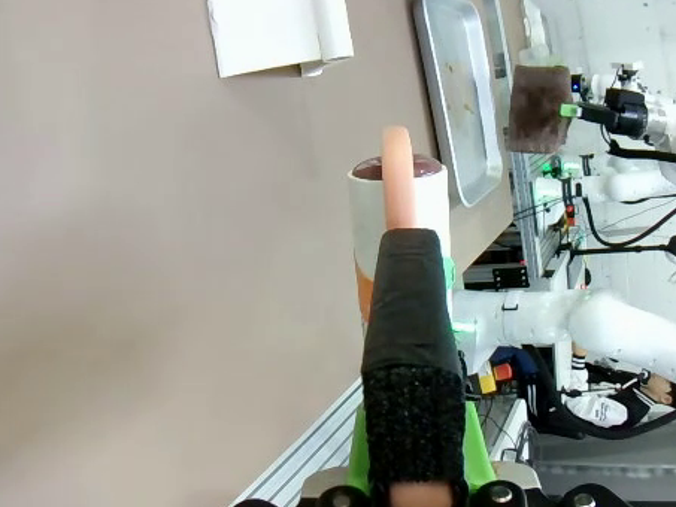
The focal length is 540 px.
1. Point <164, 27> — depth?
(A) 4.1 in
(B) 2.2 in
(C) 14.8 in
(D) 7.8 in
(C) 14.8 in
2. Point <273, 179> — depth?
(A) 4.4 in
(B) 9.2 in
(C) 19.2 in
(C) 19.2 in
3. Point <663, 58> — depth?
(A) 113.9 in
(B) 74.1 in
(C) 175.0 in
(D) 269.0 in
(A) 113.9 in
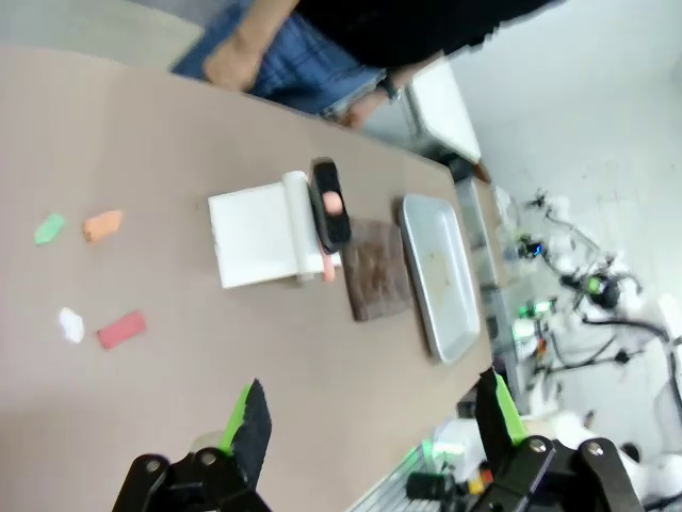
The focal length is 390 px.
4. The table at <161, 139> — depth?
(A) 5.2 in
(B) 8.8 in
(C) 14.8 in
(C) 14.8 in
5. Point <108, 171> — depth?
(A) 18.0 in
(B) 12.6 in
(B) 12.6 in
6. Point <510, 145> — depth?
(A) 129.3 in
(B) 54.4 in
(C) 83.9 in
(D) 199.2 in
(A) 129.3 in
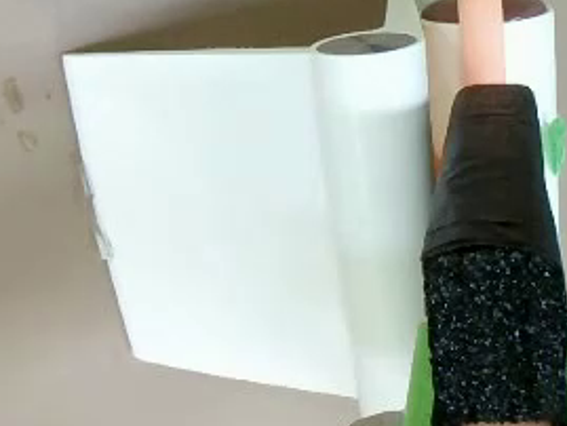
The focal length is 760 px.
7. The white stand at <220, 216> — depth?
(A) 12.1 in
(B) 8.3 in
(B) 8.3 in
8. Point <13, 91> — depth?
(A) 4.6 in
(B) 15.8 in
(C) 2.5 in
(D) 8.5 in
(D) 8.5 in
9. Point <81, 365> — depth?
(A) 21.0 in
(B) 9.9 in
(B) 9.9 in
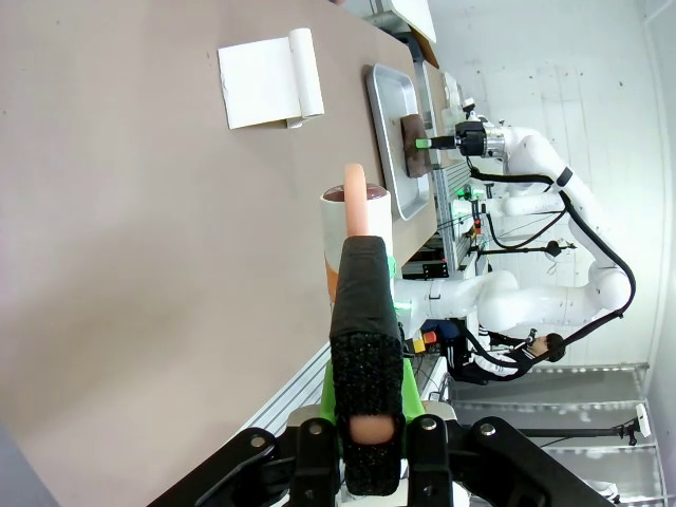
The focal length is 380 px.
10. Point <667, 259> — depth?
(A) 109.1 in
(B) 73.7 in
(A) 109.1 in
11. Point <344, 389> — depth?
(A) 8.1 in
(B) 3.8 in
(B) 3.8 in
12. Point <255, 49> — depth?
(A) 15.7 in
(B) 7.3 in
(A) 15.7 in
